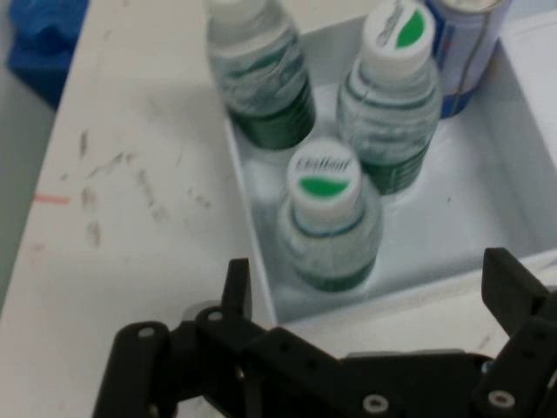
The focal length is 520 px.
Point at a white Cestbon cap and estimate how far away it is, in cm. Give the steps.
Location: (399, 30)
Edges: (363, 41), (432, 41)
Apparent size = 432 - 363 = 69 px
Actual size ≈ 3.1 cm
Depth = focal length × actual size / apparent size = 520 × 3.1 / 69 = 23.4 cm
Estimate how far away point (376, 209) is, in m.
0.276
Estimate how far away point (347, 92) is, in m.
0.282
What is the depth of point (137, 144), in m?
0.460
